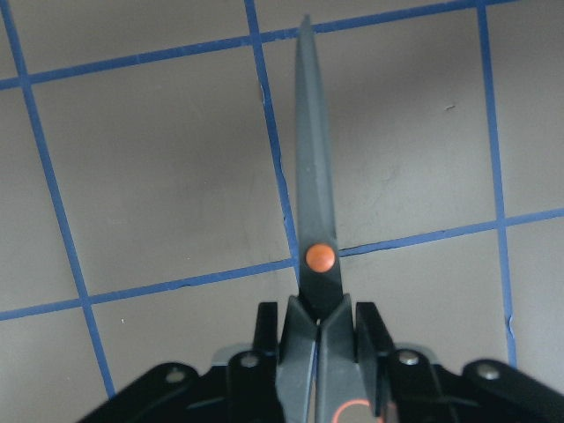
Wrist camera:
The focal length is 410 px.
Which is the more distant of the point at column 441, row 162 and the point at column 312, row 233? Answer in a sentence.
=> Depth comparison of the point at column 441, row 162 and the point at column 312, row 233: the farther is the point at column 441, row 162.
From this vantage point, how far off is the point at column 432, row 352, in mm? Answer in a sentence.
=> The point at column 432, row 352 has a depth from the camera of 477 millimeters.
Now find how far the point at column 383, row 208 is from the point at column 312, row 233. (Unit: mm) Answer in a sentence.
=> A string stretched from the point at column 312, row 233 to the point at column 383, row 208 would measure 322 millimeters.
How far does the camera sit from the point at column 448, row 366, in mm? Answer in a sentence.
=> Seen from the camera, the point at column 448, row 366 lies at a depth of 480 millimeters.
depth of the point at column 383, row 208
(Unit: mm) Answer in a sentence.
=> The point at column 383, row 208 has a depth from the camera of 454 millimeters.
Compute the depth of the point at column 90, row 92 in camera coordinates. (Unit: mm) Answer in a sentence.
=> Relative to the camera, the point at column 90, row 92 sits at a depth of 425 millimeters.
Report the depth value at the point at column 136, row 41. (Unit: mm) Answer in a sentence.
=> The camera is separated from the point at column 136, row 41 by 421 millimeters.
